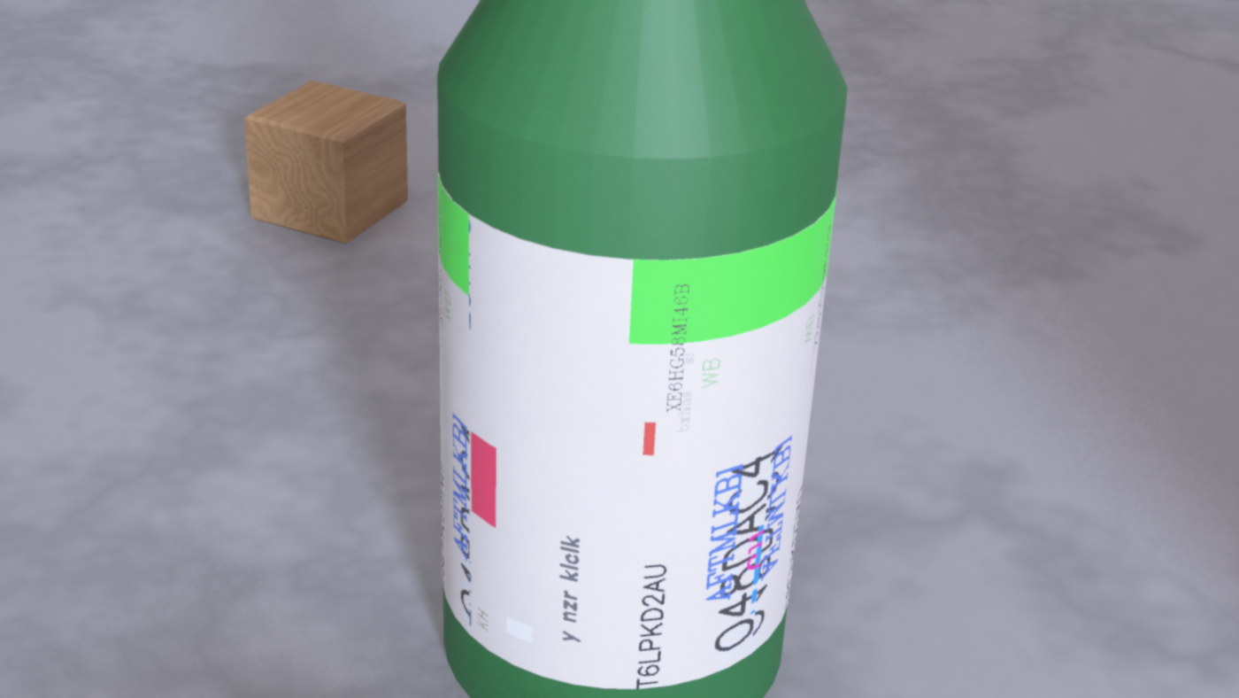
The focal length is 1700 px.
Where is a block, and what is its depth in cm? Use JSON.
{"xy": [327, 160], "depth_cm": 45.7}
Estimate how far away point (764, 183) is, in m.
0.252
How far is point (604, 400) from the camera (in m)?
0.265
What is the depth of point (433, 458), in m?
0.380
